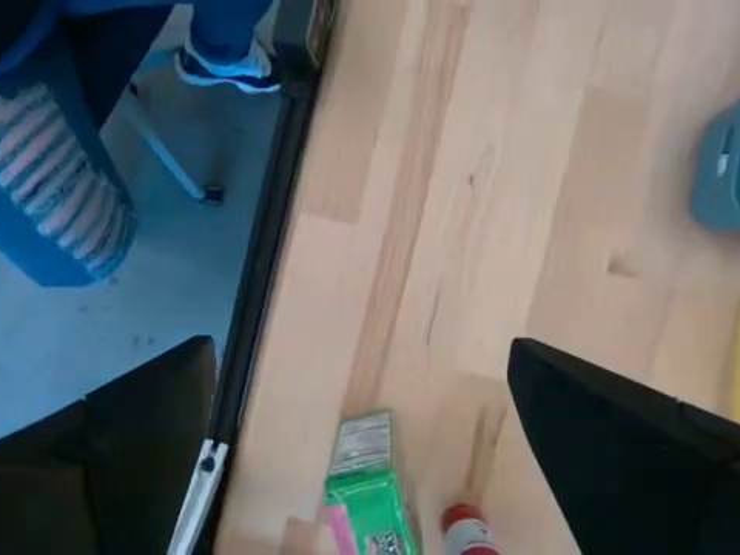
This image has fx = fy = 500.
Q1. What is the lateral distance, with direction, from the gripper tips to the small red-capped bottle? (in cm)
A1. 9.2 centimetres right.

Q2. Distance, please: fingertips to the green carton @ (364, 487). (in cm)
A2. 18.2 centimetres.

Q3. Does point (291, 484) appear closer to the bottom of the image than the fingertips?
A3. Yes.

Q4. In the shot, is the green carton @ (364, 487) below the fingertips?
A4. Yes.

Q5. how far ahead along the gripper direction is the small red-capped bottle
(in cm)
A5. 17.1 centimetres.

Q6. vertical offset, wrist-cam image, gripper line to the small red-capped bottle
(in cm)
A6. 23.4 centimetres down.

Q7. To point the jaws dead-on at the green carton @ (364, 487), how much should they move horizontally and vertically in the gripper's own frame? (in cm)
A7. 1.3 centimetres right, then 14.3 centimetres down.

